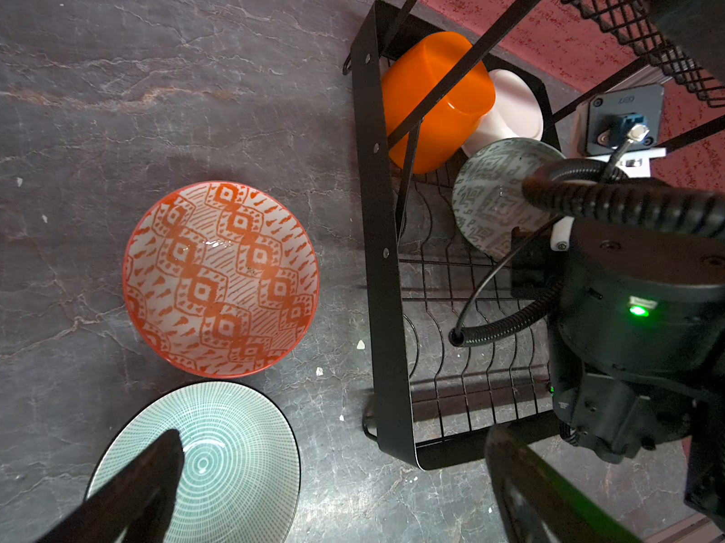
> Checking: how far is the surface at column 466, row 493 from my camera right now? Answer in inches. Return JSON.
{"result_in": 12.7}
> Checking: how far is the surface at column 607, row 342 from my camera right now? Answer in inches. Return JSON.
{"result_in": 5.6}
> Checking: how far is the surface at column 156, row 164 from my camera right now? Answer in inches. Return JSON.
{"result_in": 9.4}
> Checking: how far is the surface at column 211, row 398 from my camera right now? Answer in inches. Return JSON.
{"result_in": 7.8}
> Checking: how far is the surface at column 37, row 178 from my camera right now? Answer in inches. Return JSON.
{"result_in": 7.8}
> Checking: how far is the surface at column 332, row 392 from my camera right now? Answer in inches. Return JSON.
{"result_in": 10.8}
